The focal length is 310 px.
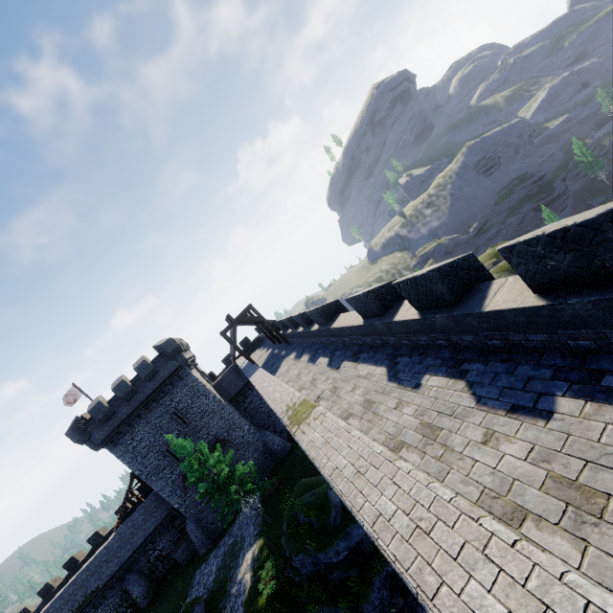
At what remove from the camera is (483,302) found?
19.0 ft

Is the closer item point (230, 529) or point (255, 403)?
point (230, 529)

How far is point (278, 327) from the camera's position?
2556cm

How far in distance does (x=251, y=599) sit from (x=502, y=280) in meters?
24.4

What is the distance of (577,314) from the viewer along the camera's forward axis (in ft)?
13.9

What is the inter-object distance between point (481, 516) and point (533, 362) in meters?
3.34

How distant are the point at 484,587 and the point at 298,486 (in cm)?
2153

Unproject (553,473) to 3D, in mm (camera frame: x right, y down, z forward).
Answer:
(3038, 2059, 3775)

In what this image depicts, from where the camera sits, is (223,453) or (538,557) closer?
(538,557)

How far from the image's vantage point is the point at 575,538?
3.17 metres

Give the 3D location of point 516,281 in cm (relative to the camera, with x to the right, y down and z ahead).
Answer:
(376, -45, 549)

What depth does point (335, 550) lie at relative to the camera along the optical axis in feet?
47.1

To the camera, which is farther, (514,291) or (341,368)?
(341,368)

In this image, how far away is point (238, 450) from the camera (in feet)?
103

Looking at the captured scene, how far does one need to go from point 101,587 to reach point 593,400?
142 feet

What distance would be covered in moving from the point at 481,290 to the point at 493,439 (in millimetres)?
2832

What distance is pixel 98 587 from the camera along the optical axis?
2955cm

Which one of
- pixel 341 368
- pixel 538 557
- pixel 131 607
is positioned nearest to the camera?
pixel 538 557

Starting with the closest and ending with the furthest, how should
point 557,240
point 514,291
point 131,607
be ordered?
point 557,240 < point 514,291 < point 131,607

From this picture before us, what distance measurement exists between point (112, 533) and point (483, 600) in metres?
41.3

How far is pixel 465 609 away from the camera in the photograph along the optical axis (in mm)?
2523

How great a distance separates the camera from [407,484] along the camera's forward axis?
3.92 meters

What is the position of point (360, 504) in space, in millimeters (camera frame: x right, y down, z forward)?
(751, 2745, 4254)
